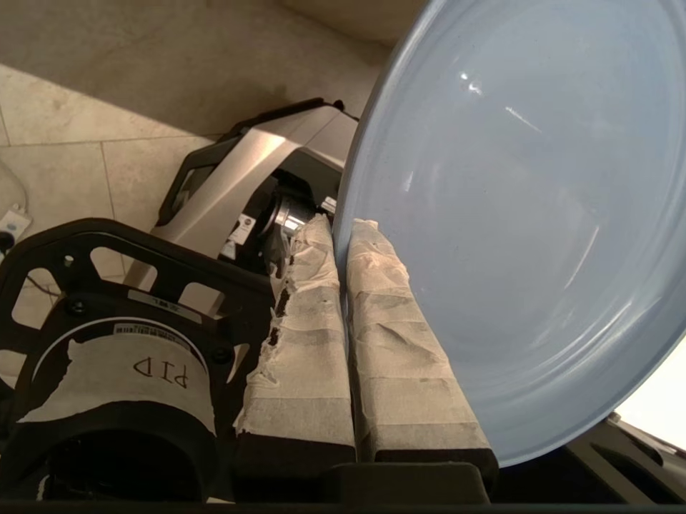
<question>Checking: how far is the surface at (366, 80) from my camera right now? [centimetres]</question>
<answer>~109.3cm.</answer>
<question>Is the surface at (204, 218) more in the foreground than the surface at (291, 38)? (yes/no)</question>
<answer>Yes.</answer>
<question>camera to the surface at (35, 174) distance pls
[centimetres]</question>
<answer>~94.7cm.</answer>
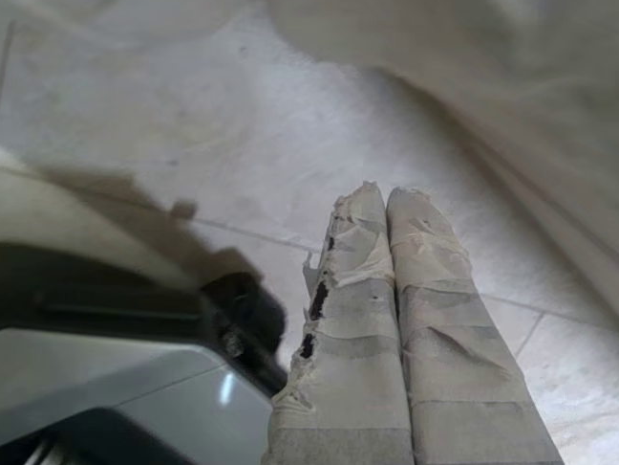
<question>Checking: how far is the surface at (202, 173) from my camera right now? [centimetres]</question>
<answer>~66.5cm.</answer>
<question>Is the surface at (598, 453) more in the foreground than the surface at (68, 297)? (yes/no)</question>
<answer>No.</answer>
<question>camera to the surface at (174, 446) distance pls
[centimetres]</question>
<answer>~51.1cm.</answer>
